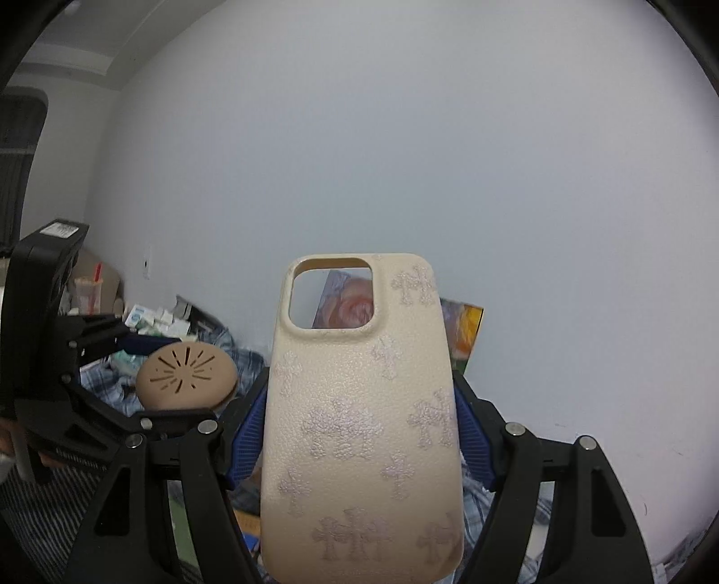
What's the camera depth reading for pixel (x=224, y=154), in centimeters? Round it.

63

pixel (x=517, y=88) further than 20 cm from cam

Yes

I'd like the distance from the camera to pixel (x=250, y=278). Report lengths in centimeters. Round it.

62

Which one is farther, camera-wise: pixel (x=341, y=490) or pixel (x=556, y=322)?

pixel (x=556, y=322)

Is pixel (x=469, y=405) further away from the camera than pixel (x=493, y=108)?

No

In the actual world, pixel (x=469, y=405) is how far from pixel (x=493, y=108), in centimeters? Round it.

54

